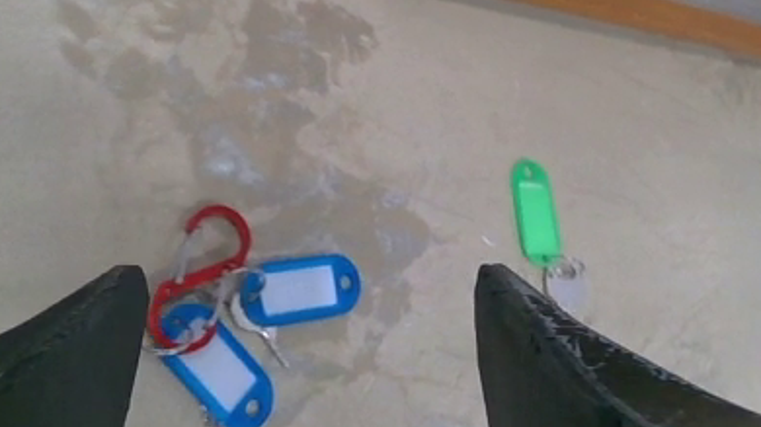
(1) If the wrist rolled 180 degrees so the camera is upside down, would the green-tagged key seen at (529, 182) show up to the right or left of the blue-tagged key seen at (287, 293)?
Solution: left
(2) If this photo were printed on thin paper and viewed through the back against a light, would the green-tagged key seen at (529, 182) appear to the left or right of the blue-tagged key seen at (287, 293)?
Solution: left
